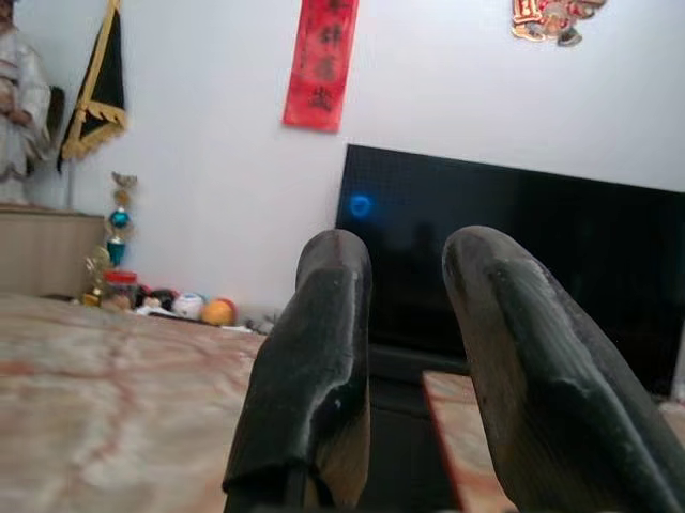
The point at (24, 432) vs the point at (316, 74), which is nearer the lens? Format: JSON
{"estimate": "point at (24, 432)"}

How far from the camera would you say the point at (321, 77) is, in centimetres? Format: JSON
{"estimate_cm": 132.0}

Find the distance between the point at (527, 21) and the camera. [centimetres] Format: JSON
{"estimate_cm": 128.8}

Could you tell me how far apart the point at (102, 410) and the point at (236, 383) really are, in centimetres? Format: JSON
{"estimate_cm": 18.1}

